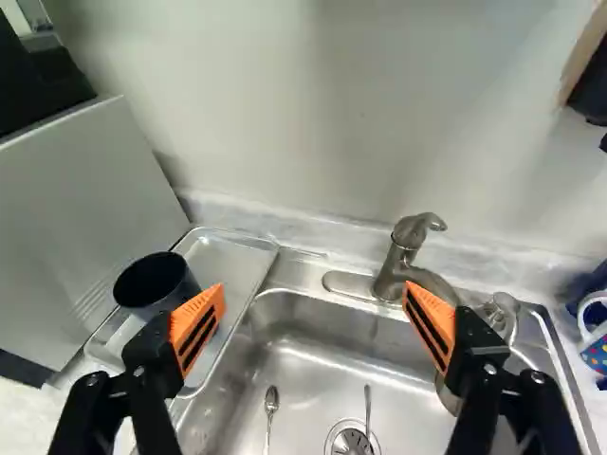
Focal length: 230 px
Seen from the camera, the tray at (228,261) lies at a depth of 20.9 inches.
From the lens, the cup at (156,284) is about 13.5 inches away.
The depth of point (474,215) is 16.2 inches.
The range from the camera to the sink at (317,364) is 22.0 inches.
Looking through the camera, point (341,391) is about 20.7 inches away.
